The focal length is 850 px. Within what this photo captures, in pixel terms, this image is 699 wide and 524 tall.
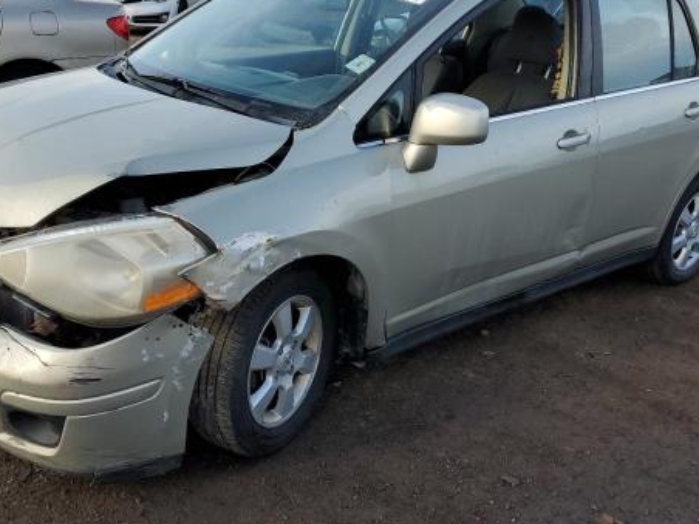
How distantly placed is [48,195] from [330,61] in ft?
4.22

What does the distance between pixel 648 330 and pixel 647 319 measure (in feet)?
0.44

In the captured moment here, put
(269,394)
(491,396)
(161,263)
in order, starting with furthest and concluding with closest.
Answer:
(491,396) → (269,394) → (161,263)

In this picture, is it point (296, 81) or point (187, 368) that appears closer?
point (187, 368)

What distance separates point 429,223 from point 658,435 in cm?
126

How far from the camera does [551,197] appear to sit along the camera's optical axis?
3.70 metres

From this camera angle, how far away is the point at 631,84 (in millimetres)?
4099

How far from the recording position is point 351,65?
3201 mm

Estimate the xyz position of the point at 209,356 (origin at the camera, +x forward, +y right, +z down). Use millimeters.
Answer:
(2629, -434, 292)

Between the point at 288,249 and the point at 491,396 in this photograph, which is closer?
the point at 288,249

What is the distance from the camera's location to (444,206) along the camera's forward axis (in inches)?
127

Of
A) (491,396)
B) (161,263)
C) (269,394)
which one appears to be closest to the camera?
(161,263)

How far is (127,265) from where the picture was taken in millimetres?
2399

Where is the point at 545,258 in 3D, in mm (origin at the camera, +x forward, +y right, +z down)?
(3864, 878, -15)

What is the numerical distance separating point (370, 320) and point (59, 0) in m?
4.53

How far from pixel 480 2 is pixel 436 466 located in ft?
5.89

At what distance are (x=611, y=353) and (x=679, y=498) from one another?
45.0 inches

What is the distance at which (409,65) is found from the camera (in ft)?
10.3

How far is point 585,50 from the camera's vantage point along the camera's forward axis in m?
3.85

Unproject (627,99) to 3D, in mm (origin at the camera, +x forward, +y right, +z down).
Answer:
(4031, 1302, -764)

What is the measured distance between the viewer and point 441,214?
10.6 ft

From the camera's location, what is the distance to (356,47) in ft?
10.8

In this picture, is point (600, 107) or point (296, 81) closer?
point (296, 81)
